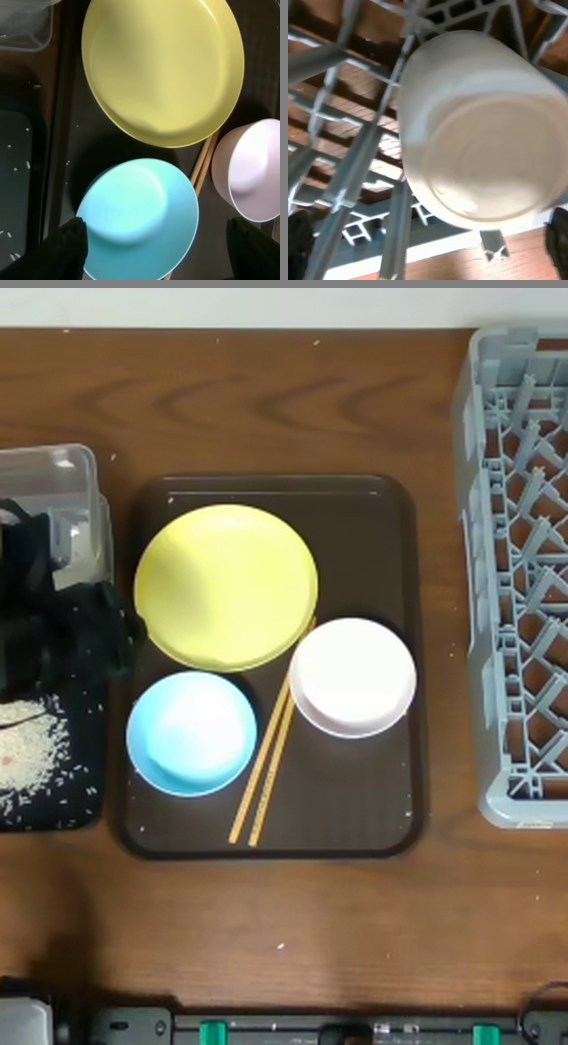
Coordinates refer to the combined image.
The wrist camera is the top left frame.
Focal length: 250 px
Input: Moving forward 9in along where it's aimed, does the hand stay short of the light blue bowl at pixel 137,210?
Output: no
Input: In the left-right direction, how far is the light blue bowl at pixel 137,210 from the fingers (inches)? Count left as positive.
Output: 0.7
